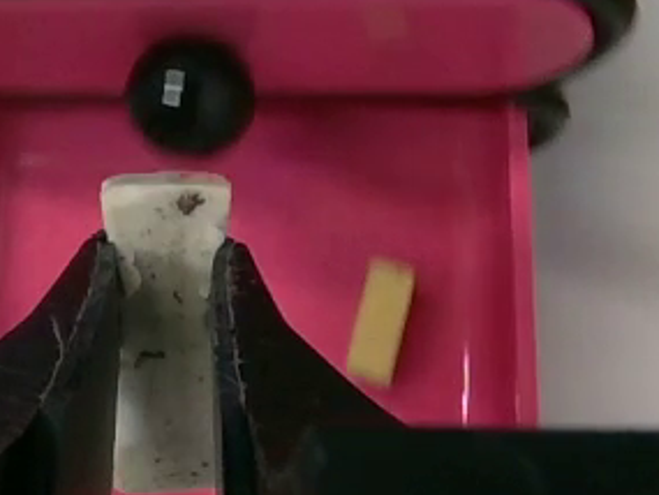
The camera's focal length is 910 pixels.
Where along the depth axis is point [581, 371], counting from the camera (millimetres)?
343 millimetres
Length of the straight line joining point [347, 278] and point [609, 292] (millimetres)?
118 millimetres
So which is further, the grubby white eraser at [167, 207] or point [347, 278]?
point [347, 278]
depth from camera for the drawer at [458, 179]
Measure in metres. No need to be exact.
0.28 metres
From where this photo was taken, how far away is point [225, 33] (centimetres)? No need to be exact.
20 centimetres
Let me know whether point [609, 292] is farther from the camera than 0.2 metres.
yep
